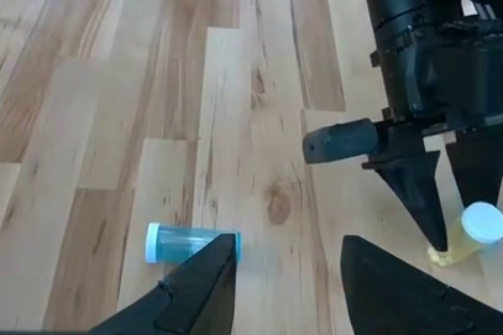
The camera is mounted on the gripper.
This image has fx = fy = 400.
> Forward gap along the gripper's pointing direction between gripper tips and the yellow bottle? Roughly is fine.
about 5 inches
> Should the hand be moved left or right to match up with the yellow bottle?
right
